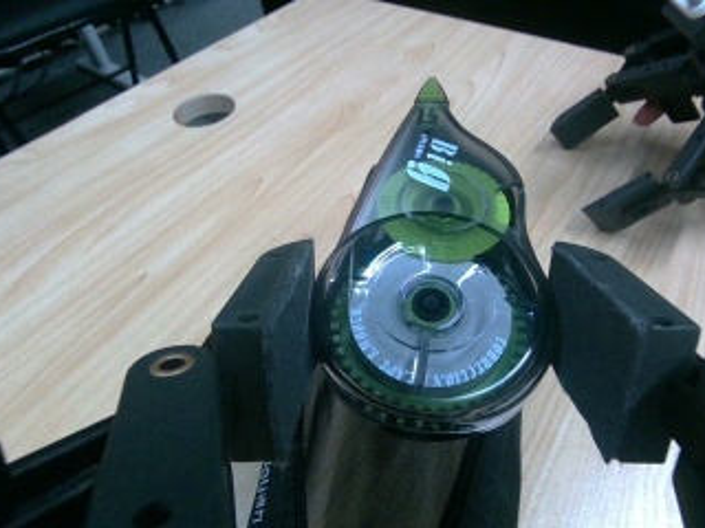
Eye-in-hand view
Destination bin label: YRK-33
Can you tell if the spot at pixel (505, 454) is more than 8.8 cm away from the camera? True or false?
true
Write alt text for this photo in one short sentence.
A clear and green correction tape dispenser sits between two black gripper fingers above a wood-grain table.
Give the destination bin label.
YRK-33
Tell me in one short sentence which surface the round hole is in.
The round hole is in the light wood-grain tabletop.
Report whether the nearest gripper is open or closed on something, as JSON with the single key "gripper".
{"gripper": "closed on something"}
